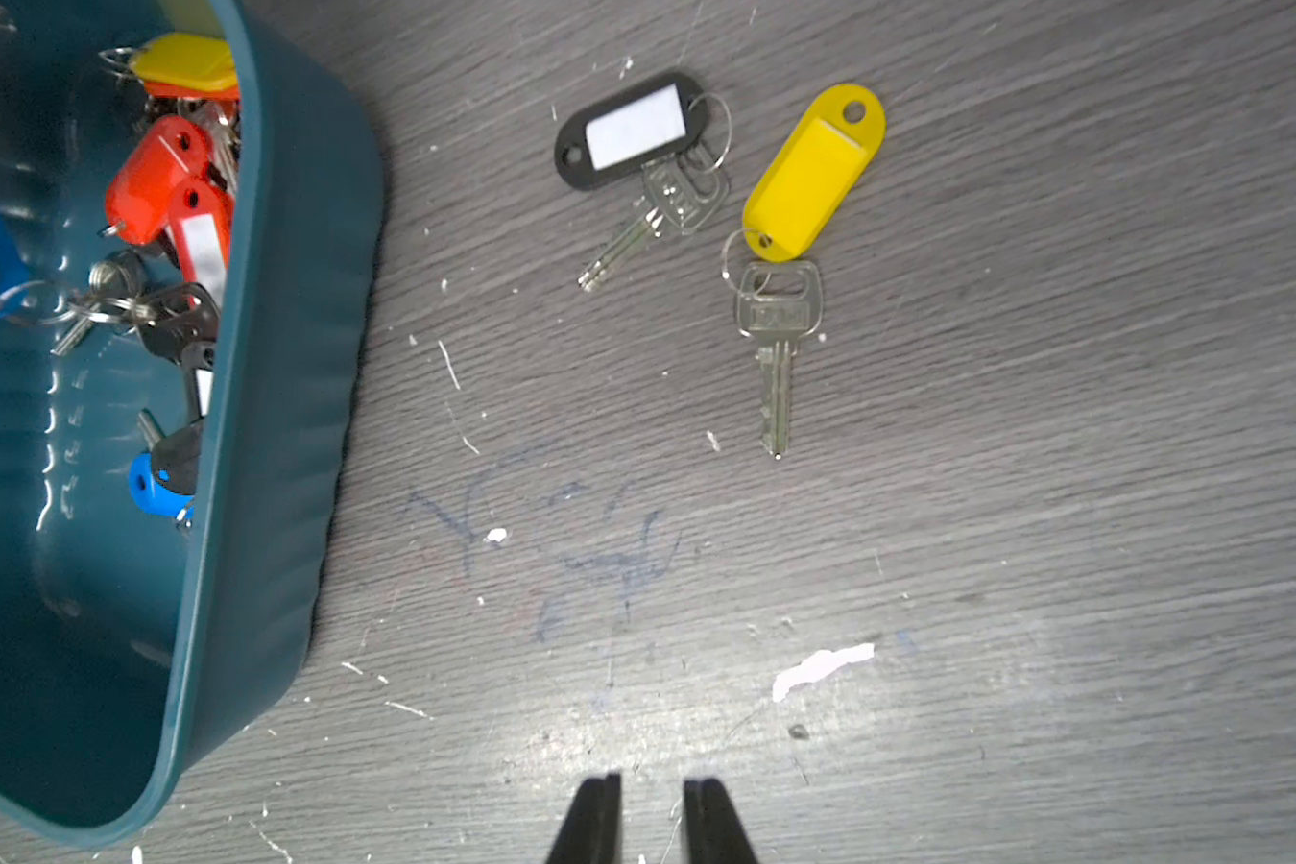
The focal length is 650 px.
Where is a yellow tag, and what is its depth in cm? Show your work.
Position in the image: (834, 141)
Edge pixels: (781, 150), (845, 194)
Span in the image = sqrt((845 - 781)**2 + (194 - 150)**2) = 78 px
Actual span ~ 2.2 cm
Distance from the camera = focal length * actual span / span in the image = 650 * 2.2 / 78 = 18.3 cm
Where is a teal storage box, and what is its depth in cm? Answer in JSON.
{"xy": [60, 641], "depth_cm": 25.6}
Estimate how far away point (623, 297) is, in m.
0.20
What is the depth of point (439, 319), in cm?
22.2
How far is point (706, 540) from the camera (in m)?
0.20
